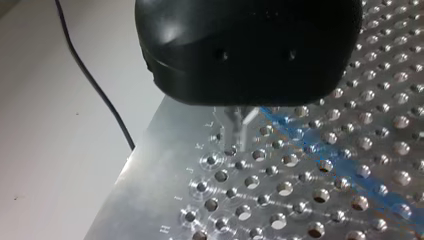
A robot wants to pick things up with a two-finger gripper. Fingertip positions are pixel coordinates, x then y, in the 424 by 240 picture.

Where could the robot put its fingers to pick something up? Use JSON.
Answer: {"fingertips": [[80, 83], [100, 73]]}

